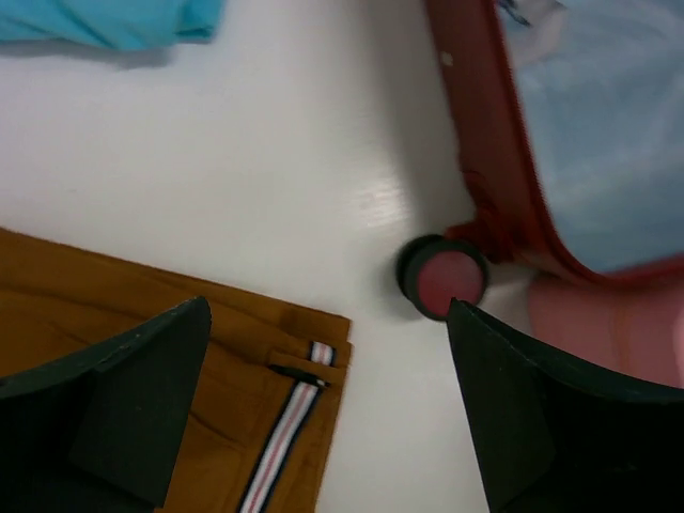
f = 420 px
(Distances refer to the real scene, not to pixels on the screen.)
- spatial distance the spot at [238, 208] to the spot at [126, 367]: 22.0 centimetres.
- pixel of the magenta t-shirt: Not in this picture.
- pixel of the small wheel: [444, 276]
